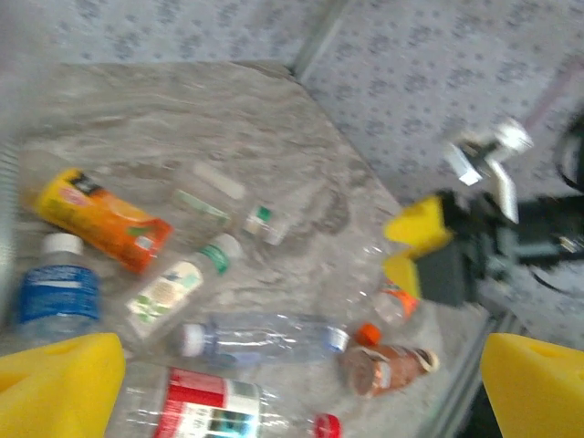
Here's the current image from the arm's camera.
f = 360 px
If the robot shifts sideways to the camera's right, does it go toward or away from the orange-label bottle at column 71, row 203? away from
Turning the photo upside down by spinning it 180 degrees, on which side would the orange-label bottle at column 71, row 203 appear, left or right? right
